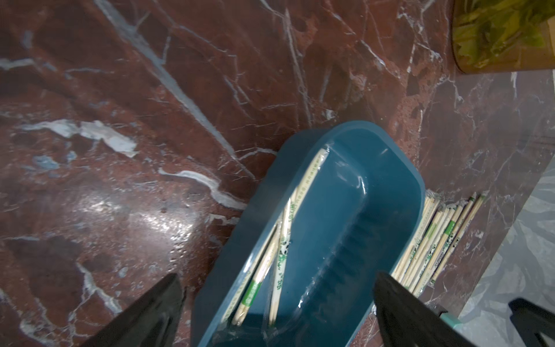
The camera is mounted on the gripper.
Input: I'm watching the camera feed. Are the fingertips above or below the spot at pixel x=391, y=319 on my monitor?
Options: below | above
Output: above
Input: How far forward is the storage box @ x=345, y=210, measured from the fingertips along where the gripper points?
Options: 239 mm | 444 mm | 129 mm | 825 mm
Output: 129 mm
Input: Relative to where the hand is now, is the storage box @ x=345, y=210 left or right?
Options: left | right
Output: right
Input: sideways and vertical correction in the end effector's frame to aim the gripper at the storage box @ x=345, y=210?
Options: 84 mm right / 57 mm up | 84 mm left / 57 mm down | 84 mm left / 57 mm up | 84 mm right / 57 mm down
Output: 84 mm right / 57 mm down
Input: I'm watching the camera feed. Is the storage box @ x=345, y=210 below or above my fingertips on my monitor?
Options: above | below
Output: above
